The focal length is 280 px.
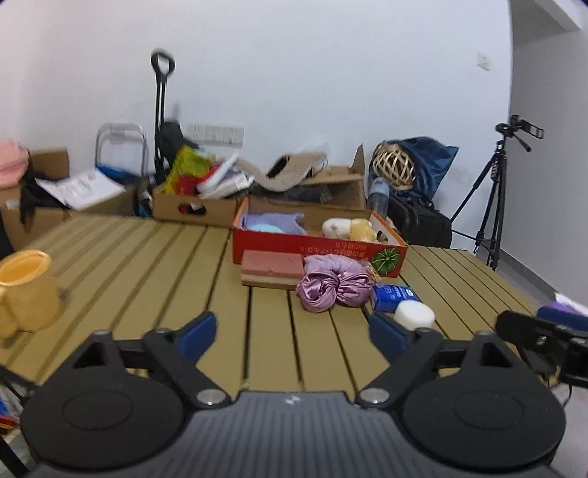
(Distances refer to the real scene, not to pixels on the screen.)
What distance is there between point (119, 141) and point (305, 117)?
903mm

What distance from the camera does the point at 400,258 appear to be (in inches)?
20.29

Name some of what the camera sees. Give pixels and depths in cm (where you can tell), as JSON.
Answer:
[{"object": "slatted table", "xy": [146, 266], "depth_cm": 44.6}, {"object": "blue packet", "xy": [393, 296], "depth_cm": 41.3}, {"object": "red cardboard box", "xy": [318, 248], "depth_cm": 49.5}, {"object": "yellow mug", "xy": [24, 291]}, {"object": "lilac cloth", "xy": [271, 222], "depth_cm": 64.4}, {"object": "white round sponge", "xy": [414, 315], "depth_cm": 36.0}]

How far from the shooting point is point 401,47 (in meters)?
1.028

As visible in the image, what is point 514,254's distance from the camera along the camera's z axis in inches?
78.03

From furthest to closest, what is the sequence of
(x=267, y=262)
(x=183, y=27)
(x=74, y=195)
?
(x=183, y=27) → (x=74, y=195) → (x=267, y=262)

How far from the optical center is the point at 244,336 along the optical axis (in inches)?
13.02

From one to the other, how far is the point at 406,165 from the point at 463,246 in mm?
697

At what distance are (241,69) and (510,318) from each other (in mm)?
1274

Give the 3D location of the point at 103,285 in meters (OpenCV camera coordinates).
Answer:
(-0.306, 0.073, 0.369)

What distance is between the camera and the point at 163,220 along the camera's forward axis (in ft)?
2.153

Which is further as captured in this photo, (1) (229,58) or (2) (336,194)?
(1) (229,58)

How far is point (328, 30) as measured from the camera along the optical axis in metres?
0.998

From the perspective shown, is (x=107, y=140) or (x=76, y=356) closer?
(x=76, y=356)

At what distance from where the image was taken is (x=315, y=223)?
71.1 centimetres

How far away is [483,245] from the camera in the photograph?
3.521 feet

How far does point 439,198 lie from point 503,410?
147.3 centimetres

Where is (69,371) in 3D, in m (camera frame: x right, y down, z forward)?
(-0.064, 0.037, 0.053)
